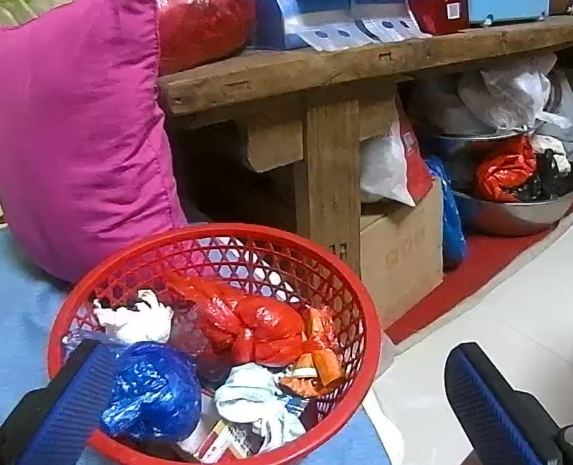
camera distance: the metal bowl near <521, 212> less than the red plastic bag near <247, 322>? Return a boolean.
false
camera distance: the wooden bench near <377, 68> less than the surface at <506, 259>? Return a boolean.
true
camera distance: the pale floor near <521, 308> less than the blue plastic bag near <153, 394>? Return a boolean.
false
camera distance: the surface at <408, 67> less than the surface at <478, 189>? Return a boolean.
true
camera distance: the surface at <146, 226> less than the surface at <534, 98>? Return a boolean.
true
